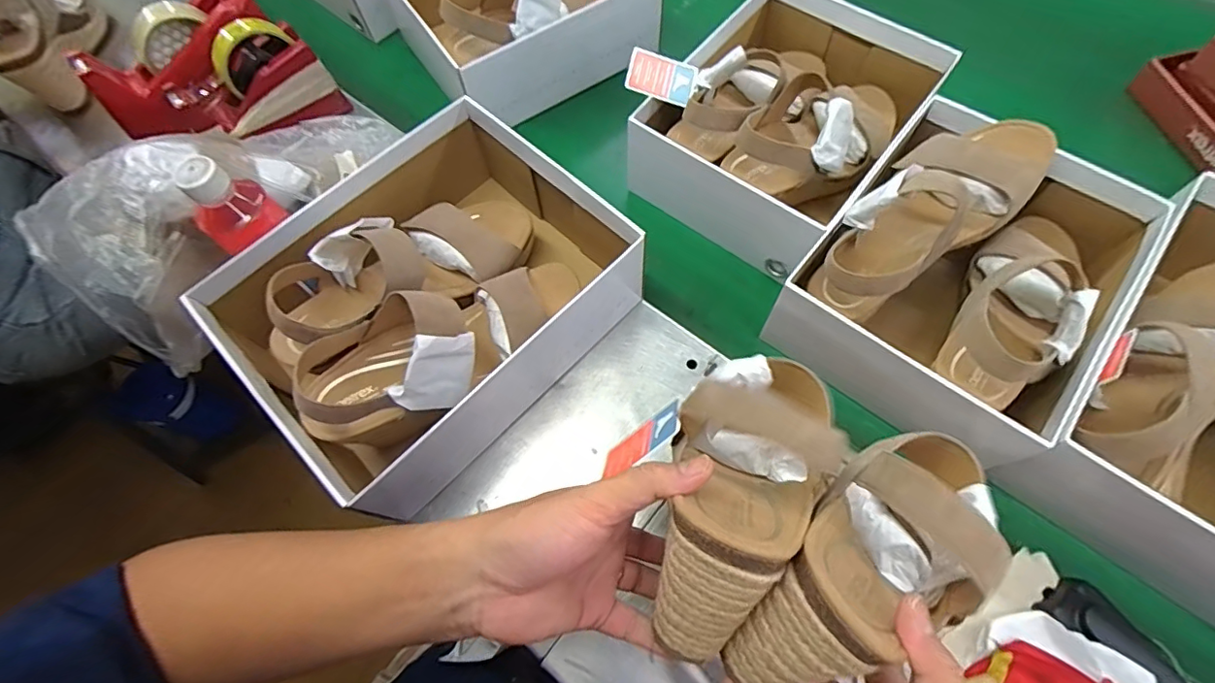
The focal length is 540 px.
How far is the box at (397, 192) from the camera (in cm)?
47.5
